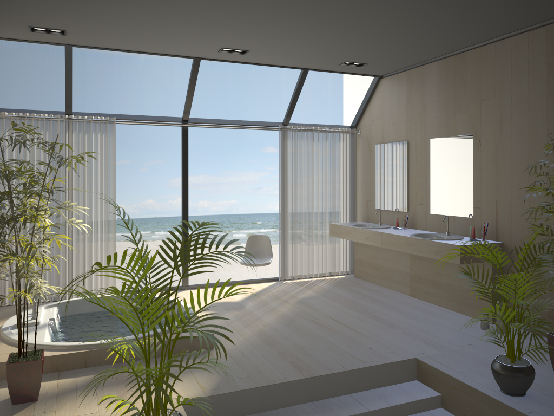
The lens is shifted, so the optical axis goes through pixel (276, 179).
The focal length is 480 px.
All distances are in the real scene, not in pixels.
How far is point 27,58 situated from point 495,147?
45.1 ft

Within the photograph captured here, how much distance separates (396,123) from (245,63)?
2059 millimetres

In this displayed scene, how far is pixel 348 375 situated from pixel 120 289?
1345 cm

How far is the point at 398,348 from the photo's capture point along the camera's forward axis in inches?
154

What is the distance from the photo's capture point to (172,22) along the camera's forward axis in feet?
13.8

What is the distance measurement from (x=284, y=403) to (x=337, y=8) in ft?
9.79

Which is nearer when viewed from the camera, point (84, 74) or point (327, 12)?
point (327, 12)

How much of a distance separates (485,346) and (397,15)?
9.32 ft

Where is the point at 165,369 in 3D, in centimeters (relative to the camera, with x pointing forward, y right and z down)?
(218, -51, 87)

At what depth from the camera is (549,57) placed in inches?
163

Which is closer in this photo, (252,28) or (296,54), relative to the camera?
(252,28)

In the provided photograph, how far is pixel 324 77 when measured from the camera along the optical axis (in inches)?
668

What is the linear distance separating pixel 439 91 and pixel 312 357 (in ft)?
10.8

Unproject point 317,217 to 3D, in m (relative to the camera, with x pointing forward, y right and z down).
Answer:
(6.61, 0.56, 0.53)

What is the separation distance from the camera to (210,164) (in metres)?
16.4

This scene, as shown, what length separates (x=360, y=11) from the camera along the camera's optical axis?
391cm

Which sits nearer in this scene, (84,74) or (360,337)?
(360,337)

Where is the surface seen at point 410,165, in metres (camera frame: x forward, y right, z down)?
(5.85, 1.63, -0.17)

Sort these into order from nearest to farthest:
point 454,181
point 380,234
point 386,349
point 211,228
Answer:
point 386,349, point 454,181, point 380,234, point 211,228

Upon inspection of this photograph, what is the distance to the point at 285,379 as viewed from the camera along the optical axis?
10.8 ft

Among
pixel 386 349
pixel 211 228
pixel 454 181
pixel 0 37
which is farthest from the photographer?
pixel 211 228

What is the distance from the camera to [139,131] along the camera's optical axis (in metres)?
15.8

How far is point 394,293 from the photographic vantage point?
5.78m
